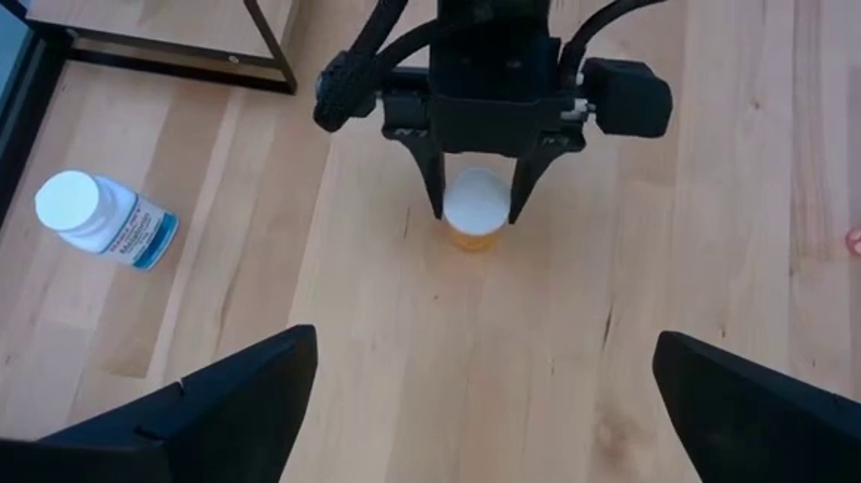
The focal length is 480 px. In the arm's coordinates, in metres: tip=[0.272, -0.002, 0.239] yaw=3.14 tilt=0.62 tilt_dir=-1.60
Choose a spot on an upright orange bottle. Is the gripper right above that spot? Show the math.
Upright orange bottle: pixel (473, 233)
Where the gripper would land: (452, 386)
Error right in the picture: about 0.013 m
Error up in the picture: about 0.094 m
Picture right, in the arm's axes = (cos(yaw), sin(yaw)) = (cos(3.14), sin(3.14)) = (-1.000, 0.002)
Picture up, in the arm's axes = (-sin(yaw), cos(yaw)) = (-0.002, -1.000)
Move = error right * picture right + error up * picture up = 0.013 * (-1.000, 0.002) + 0.094 * (-0.002, -1.000) = (-0.013, -0.094) m
Goal = tip + move = (0.272, -0.002) + (-0.013, -0.094) = (0.259, -0.096) m
Length of the move = sqrt((-0.013)^2 + (-0.094)^2) = 0.095 m
Lined up (within 0.02 m)? 0.095 >= 0.02, so no
